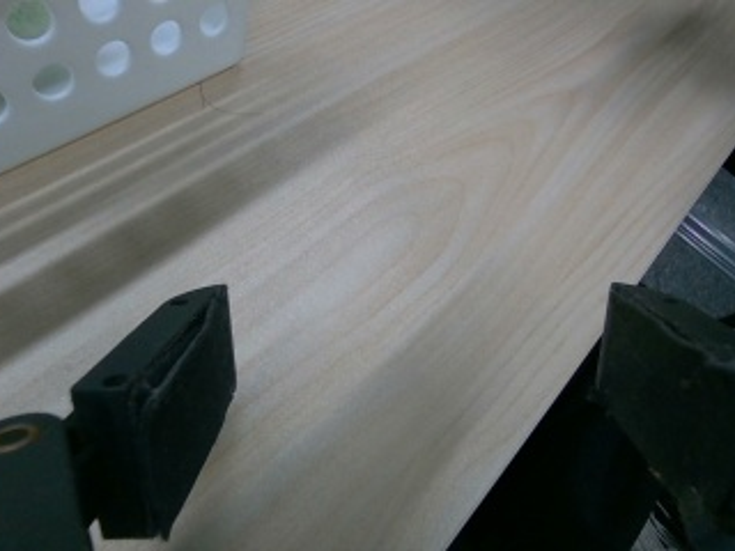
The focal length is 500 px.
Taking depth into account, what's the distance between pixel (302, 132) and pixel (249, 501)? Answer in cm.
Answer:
10.5
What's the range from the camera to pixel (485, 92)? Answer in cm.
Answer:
18.4
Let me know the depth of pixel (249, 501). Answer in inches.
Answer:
4.1
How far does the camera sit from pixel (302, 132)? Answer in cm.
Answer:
15.5
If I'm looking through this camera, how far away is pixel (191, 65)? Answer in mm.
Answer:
144
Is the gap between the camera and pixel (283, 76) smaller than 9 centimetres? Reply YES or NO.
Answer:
NO
